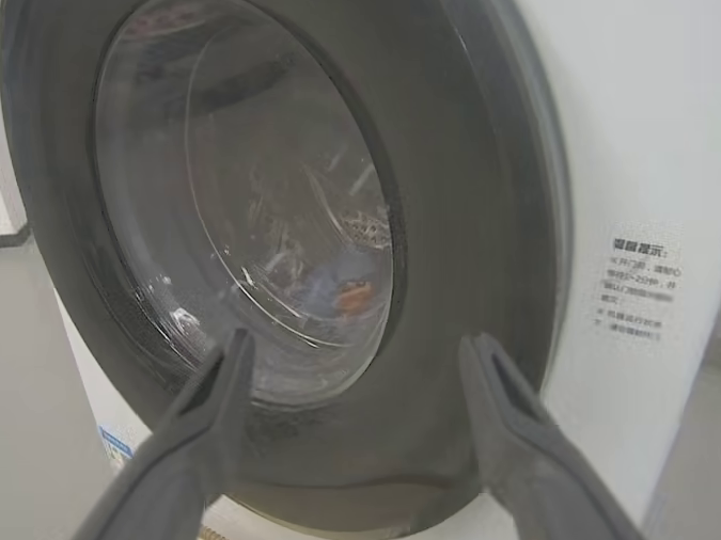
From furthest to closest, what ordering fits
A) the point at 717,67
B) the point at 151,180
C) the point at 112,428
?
1. the point at 112,428
2. the point at 151,180
3. the point at 717,67

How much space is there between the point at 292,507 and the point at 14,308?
1.072 meters

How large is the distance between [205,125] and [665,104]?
29.6cm

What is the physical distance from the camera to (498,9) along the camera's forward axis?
19.5 cm

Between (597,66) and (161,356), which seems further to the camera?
(161,356)

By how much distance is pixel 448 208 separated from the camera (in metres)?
0.228

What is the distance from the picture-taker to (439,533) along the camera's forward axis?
0.336m

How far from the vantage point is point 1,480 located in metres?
0.691

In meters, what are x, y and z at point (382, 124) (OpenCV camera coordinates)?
(0.010, -0.066, 0.234)

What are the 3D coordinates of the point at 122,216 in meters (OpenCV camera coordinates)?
(-0.201, -0.045, 0.429)

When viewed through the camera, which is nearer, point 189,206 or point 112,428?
point 189,206

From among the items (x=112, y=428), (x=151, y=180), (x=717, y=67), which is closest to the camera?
(x=717, y=67)

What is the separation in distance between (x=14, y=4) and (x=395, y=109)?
288 mm

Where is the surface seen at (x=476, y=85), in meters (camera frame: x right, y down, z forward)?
(0.044, -0.070, 0.198)

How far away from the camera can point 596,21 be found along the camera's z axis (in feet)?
0.632

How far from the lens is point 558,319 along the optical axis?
226mm

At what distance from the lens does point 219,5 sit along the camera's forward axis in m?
0.287

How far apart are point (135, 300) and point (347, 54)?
317 millimetres

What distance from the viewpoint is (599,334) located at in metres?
0.234

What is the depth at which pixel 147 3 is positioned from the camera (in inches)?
11.74

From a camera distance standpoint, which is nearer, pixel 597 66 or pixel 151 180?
pixel 597 66

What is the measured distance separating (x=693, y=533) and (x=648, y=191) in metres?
0.627

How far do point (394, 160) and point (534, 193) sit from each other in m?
0.064
